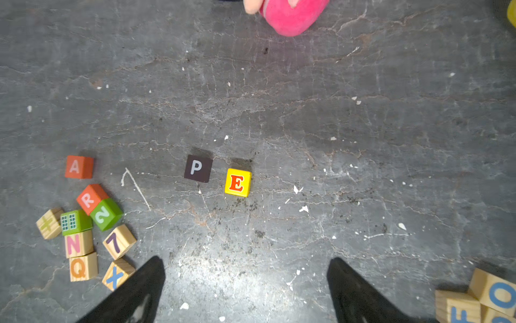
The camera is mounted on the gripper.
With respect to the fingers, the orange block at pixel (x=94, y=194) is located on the left.
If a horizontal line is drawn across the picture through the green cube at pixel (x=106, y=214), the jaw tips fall below it.
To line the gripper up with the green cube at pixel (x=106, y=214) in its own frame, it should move 19.5cm to the left and 8.2cm down.
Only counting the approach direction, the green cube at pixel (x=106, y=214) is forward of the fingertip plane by 12.6cm.
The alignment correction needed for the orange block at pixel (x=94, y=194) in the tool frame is 21.6cm to the left and 6.2cm down.
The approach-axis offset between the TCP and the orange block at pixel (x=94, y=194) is 14.1cm.
